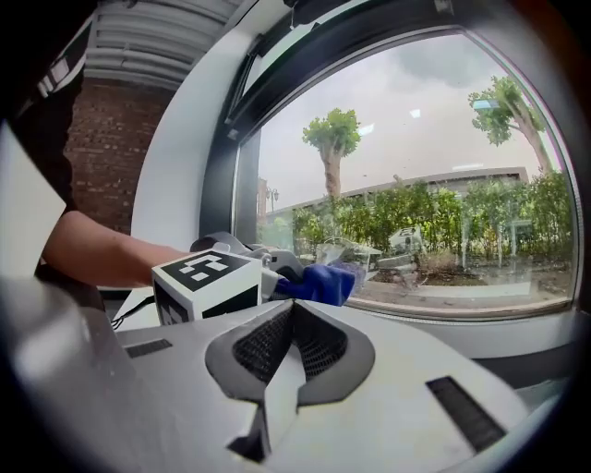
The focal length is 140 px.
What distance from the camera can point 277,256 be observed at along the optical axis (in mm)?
172

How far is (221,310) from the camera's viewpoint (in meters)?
0.068

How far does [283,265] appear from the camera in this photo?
18.0cm

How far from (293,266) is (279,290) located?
4.7 centimetres

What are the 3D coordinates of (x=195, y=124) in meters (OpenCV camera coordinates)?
(-0.421, -0.467, 0.413)

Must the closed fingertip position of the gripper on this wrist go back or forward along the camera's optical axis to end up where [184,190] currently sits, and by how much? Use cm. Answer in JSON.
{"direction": "forward", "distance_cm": 32.2}

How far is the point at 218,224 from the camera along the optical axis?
502 mm

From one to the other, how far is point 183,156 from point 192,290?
0.618 m

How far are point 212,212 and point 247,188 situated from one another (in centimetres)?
16.8

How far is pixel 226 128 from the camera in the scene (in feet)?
1.553

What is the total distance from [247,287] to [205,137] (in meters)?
0.673

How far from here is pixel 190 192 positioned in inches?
17.47

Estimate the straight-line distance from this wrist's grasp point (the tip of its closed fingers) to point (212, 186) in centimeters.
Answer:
55.1

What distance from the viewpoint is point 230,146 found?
50.8 centimetres

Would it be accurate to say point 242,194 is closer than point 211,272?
No

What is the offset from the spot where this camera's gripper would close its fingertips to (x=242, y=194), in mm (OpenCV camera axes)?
(-214, -224, 437)

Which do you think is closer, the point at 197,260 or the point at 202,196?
the point at 197,260

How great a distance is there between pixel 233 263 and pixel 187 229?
50.9cm

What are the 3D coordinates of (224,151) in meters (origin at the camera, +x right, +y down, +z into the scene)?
(-0.299, -0.353, 0.498)

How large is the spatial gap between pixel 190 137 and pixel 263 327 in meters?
0.699

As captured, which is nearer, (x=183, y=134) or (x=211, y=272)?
(x=211, y=272)

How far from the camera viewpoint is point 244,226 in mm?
550

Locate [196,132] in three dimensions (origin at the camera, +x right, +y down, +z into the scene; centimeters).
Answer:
(-41.1, -42.7, 42.4)

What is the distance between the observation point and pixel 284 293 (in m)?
0.200
